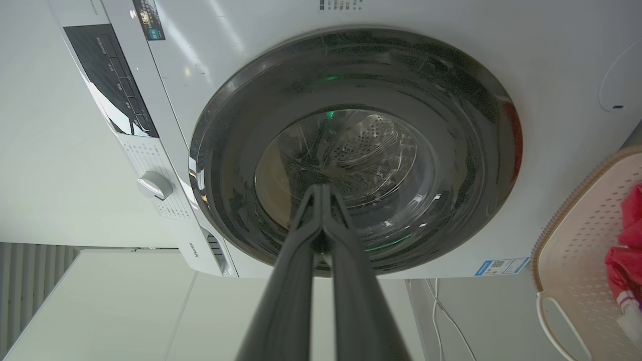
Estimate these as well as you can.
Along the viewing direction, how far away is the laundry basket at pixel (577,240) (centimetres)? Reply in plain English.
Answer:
The depth of the laundry basket at pixel (577,240) is 39.7 cm.
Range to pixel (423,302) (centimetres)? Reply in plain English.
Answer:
Pixel (423,302) is at a depth of 125.9 cm.
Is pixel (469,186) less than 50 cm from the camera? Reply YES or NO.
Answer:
YES
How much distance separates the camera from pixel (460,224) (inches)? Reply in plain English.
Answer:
In this image, the depth of pixel (460,224) is roughly 16.8 in.
